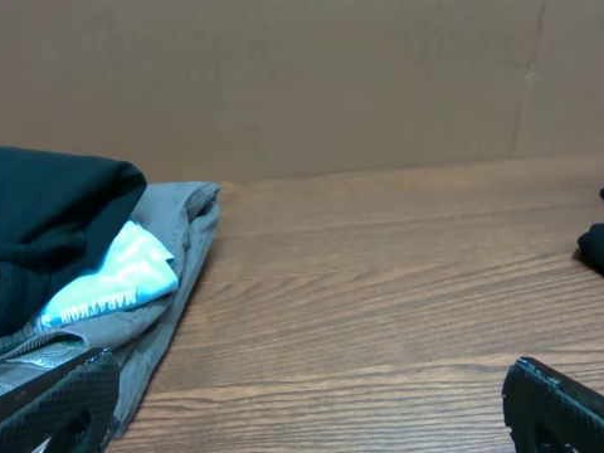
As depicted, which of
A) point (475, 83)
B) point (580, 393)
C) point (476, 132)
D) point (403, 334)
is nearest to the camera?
point (580, 393)

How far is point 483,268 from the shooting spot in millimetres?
395

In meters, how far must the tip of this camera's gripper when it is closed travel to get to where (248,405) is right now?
0.210

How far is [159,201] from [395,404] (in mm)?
266

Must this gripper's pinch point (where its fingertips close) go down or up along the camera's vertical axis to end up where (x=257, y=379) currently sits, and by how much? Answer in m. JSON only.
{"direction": "down", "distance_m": 0.078}

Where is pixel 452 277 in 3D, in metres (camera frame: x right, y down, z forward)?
(0.145, 0.049, 0.387)

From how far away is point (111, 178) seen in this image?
336 millimetres

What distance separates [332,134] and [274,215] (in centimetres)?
16.1

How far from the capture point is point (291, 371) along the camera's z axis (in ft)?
0.998

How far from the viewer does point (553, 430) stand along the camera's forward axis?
76 millimetres

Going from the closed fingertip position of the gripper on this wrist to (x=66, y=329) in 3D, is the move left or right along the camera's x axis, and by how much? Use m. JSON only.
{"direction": "left", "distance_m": 0.149}

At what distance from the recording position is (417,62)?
1.780ft

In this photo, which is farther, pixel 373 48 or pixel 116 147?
pixel 116 147

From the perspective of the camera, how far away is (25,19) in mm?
484

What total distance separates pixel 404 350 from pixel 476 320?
71 millimetres

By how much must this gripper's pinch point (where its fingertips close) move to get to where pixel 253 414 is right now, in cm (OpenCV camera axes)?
(-3.5, 9.3, 18.0)

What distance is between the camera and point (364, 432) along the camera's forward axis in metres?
0.258

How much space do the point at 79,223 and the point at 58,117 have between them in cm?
31.6

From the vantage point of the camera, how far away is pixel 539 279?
1.227 ft

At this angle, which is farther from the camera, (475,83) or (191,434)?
(475,83)

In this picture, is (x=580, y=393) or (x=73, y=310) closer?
(x=580, y=393)

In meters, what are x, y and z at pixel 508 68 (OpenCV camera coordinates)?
(0.288, -0.220, 0.556)

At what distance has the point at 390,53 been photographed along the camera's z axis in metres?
0.534

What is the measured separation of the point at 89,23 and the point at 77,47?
0.113 feet

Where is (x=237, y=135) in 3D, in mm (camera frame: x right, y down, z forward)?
(-91, -129, 582)

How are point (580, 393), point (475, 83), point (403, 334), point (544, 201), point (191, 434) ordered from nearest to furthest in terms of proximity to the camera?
point (580, 393) < point (191, 434) < point (403, 334) < point (544, 201) < point (475, 83)

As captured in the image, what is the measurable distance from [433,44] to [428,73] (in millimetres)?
37
